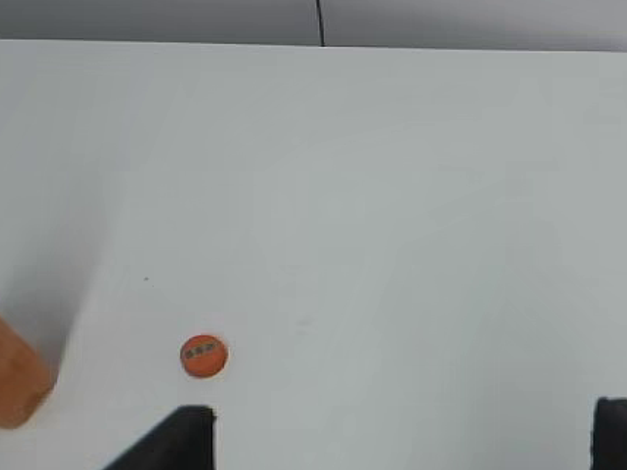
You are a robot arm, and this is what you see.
Input: What's the range from the camera to the orange cap at pixel x=204, y=356? In inches, please.
Output: 19.1
Input: How wide is the orange cap at pixel x=204, y=356, for grasping purposes? In inches, please.
Output: 1.1
